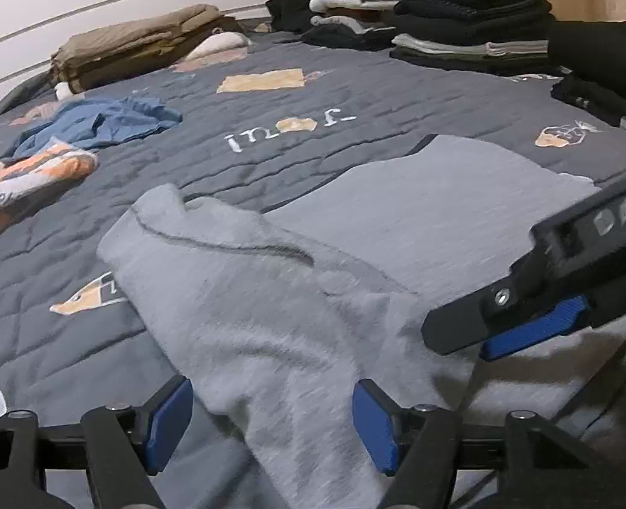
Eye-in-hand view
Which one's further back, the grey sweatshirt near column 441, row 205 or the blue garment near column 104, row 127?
The blue garment.
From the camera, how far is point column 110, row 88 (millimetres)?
1215 mm.
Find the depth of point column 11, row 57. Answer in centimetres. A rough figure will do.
136 cm.
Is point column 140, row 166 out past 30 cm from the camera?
Yes.
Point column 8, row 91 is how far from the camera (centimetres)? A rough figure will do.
140 cm.
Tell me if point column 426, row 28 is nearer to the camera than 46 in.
Yes.
